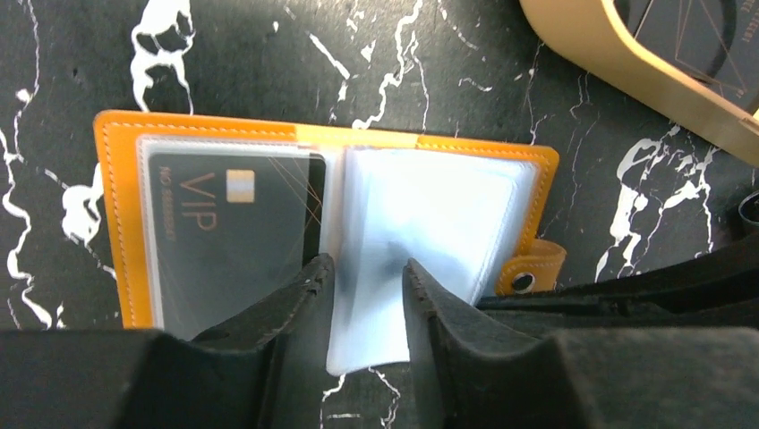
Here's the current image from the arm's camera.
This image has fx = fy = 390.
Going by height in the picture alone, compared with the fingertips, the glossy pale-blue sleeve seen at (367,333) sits lower.
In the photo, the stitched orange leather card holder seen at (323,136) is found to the left of the gripper.
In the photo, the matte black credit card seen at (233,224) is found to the left of the gripper.
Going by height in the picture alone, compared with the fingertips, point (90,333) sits lower.
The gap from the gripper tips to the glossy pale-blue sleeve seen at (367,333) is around 1.3 in.
